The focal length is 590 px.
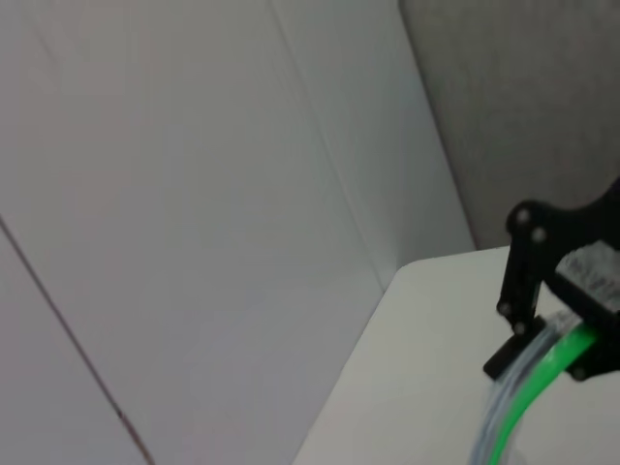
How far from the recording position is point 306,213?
622 millimetres

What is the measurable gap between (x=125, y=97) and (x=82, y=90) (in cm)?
3.6

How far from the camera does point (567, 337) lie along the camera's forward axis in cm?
22.2

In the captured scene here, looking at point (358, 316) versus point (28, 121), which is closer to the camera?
point (28, 121)

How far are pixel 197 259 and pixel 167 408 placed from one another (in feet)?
0.386

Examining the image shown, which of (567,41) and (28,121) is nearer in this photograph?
(28,121)

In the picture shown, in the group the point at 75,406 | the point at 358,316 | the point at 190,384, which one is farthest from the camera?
the point at 358,316

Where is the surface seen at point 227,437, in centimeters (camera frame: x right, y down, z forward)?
(-6.2, 16.5, 48.4)

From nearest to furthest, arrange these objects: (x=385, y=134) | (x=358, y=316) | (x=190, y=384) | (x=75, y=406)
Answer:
1. (x=75, y=406)
2. (x=190, y=384)
3. (x=358, y=316)
4. (x=385, y=134)

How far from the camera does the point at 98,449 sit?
15.16 inches

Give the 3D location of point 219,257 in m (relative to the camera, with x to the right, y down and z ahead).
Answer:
(-0.072, 0.019, 0.504)

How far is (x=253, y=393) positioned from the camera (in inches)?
20.36

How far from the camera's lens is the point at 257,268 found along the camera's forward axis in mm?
543

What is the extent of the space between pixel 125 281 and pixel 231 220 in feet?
0.415

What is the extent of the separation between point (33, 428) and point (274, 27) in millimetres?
445

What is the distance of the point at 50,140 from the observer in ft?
1.272

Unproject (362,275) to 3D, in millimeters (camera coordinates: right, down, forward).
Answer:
(71, 49, 705)

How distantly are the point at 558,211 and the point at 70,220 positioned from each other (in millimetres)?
302

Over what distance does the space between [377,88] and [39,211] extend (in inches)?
21.11

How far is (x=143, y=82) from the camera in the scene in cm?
45.9

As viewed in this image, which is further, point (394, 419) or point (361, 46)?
point (361, 46)

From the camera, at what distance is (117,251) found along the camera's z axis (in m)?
0.420

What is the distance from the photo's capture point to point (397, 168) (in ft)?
2.709
